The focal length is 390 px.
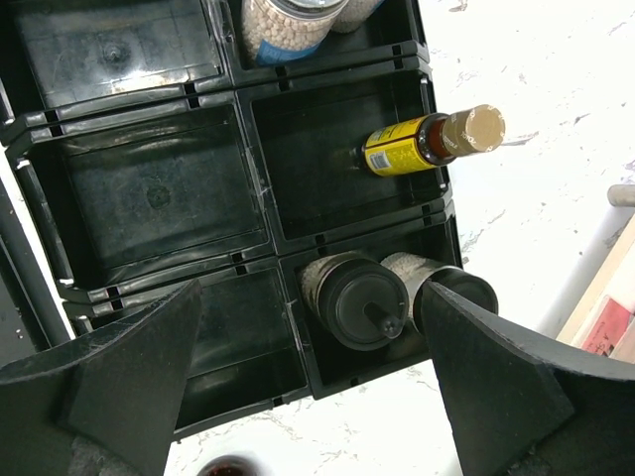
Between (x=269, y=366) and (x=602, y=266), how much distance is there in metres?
0.345

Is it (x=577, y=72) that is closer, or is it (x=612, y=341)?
(x=612, y=341)

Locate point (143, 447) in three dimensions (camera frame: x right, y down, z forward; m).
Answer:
(-0.045, 0.054, 0.100)

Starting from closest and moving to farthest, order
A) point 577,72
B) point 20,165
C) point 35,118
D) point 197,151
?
point 35,118, point 20,165, point 197,151, point 577,72

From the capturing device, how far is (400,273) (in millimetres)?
341

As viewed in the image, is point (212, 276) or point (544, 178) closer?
point (212, 276)

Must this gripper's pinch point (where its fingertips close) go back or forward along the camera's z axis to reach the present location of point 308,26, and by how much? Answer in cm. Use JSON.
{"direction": "forward", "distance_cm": 6.8}

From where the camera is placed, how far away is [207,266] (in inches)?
11.02

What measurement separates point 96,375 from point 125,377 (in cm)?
1.2

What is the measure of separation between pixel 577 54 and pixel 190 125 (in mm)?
404

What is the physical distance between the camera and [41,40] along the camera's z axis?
305mm

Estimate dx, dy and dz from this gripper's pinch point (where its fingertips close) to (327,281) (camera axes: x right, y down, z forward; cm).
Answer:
(1.1, 0.9, 12.9)

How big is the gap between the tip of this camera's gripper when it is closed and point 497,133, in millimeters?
159

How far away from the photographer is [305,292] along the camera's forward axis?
1.058 feet

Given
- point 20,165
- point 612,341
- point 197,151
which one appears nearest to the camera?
point 20,165

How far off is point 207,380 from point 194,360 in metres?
0.023

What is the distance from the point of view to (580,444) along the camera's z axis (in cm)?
6.2

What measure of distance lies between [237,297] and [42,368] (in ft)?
0.967

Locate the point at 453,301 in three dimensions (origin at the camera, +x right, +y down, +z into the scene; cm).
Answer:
(4.3, 1.9, 11.9)

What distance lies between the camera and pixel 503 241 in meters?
0.419

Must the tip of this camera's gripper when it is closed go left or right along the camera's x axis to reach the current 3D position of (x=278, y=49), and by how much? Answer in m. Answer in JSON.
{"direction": "left", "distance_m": 0.022}

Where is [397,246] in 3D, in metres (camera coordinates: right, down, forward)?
(0.082, 0.008, 0.390)

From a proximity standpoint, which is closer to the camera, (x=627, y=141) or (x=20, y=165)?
(x=20, y=165)

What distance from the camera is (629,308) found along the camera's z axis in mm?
381

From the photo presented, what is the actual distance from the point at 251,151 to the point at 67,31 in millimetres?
191

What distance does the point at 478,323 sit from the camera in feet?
0.327

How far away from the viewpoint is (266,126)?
347mm
